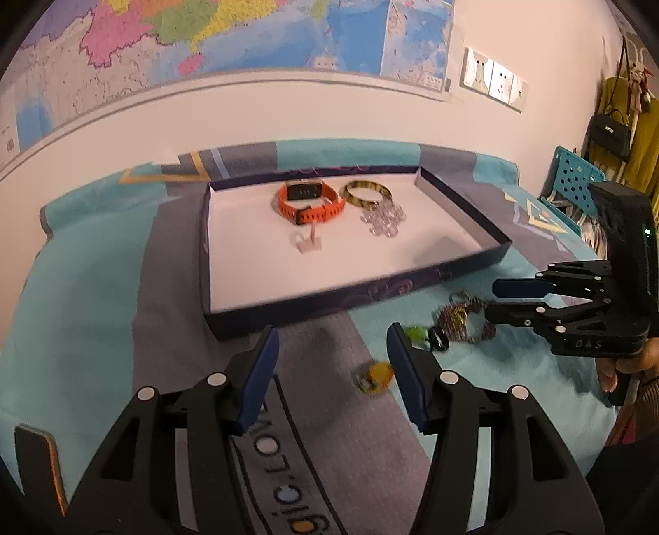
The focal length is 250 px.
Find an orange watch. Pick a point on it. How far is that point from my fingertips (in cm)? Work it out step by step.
Where the fingertips would meet: pixel (331, 331), depth ≈ 13.1 cm
Orange watch: pixel (293, 190), depth ≈ 27.6 cm
Forward = object depth - fingertip depth = 27.6 - 13.1 = 14.5 cm
Right of the fingertips ≈ -4.3 cm
Down from the fingertips ≈ -12.0 cm
Distance = √(forward² + right² + down²) = √(14.5² + (-4.3)² + (-12.0)²) = 19.3 cm
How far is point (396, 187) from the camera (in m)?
0.340
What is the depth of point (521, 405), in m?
0.053
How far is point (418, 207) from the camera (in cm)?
30.8
